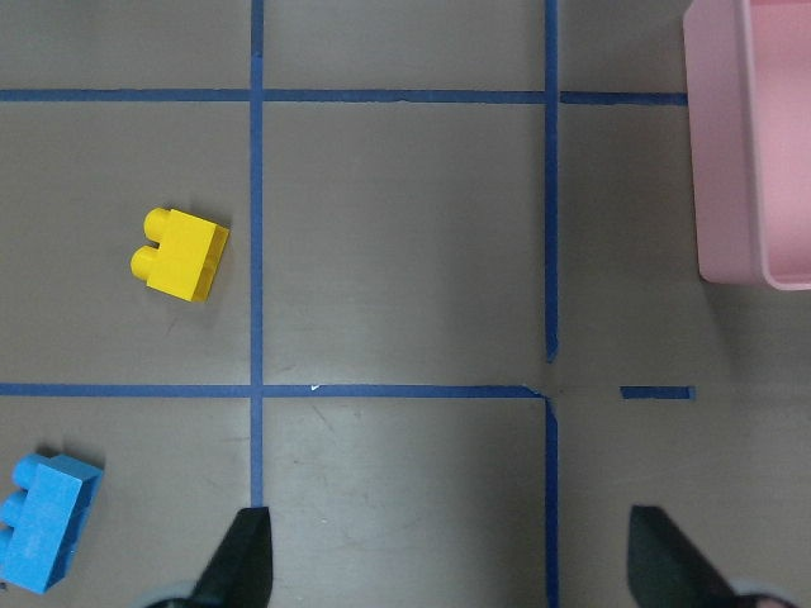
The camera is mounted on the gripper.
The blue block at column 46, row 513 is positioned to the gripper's left.
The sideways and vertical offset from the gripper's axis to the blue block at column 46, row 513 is 0.29 m to the left and 0.13 m down.
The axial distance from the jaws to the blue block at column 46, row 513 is 0.27 m.
